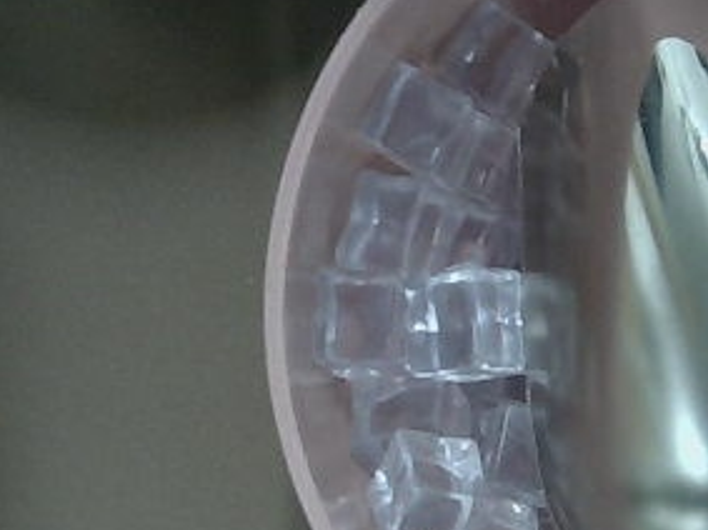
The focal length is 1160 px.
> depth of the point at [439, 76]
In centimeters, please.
26.9 cm
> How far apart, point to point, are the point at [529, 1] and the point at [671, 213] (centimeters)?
6.4 cm
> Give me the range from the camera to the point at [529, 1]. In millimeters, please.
270 mm
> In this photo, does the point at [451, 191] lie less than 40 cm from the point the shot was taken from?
yes
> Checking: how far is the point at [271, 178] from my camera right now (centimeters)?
31.8 cm
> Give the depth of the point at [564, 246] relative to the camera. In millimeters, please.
256 mm
